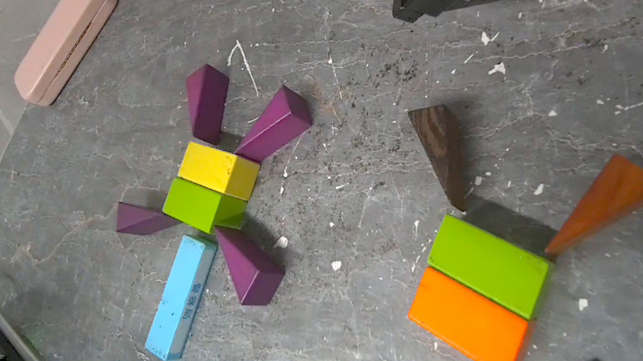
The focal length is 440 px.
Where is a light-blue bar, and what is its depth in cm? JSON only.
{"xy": [181, 297], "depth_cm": 34.8}
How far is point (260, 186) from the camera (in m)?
0.363
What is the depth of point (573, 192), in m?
0.255
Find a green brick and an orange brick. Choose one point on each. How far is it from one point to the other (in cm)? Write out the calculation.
Green brick: pixel (204, 205), depth: about 34.4 cm
Orange brick: pixel (468, 320), depth: about 23.4 cm
Gap across the image: about 18.6 cm
Depth gap = 34.4 - 23.4 = 11.0 cm
Straight-line distance = sqrt(gap across the image^2 + depth gap^2) = sqrt(18.6^2 + 11.0^2) = 21.6 cm
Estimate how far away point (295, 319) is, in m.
0.313
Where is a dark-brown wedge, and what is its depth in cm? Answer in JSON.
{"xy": [440, 155], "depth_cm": 26.7}
